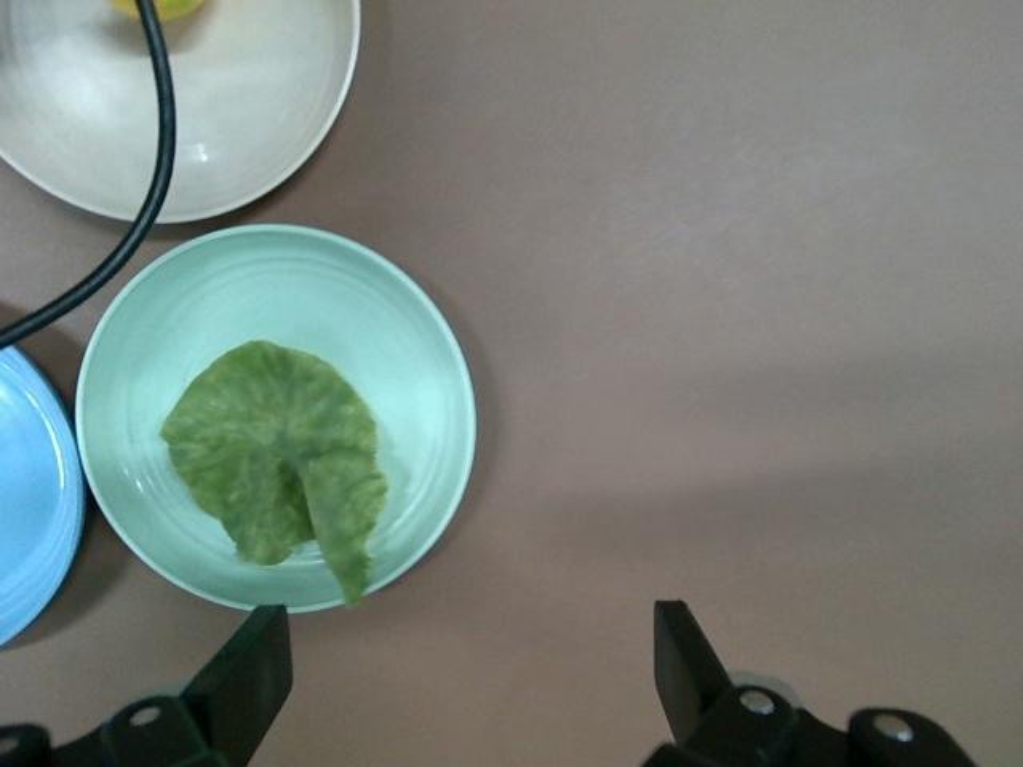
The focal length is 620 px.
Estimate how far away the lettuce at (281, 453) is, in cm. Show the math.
True size ≈ 12.6 cm
Edges: (208, 366), (370, 558)
Apparent size = √((370 − 208)² + (558 − 366)²) = 251 px
Distance = focal length × true size / apparent size = 620 × 12.6 / 251 = 31.1 cm
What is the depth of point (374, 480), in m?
0.310
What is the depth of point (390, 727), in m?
0.348
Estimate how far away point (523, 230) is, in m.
0.325
